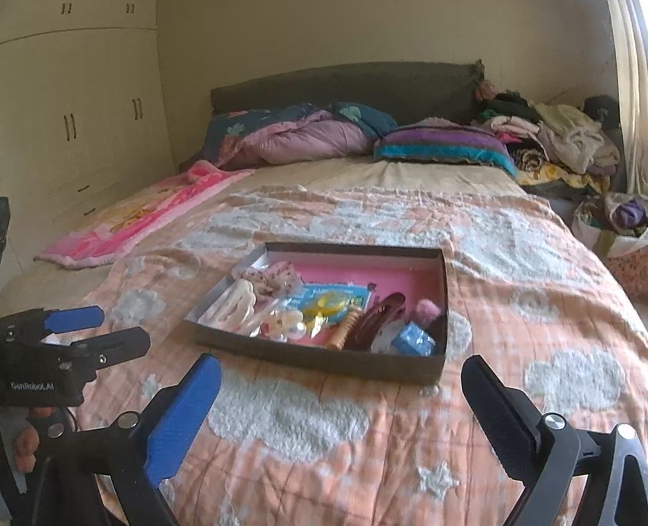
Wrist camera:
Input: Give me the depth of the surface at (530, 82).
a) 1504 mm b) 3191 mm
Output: a) 1504 mm
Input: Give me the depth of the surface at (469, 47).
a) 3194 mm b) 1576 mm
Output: b) 1576 mm
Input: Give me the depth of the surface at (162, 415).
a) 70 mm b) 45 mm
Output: a) 70 mm
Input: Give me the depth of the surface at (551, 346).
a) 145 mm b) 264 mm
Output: b) 264 mm
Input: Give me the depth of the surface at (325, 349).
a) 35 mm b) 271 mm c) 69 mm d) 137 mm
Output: b) 271 mm
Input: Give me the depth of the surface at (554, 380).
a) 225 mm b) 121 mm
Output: a) 225 mm
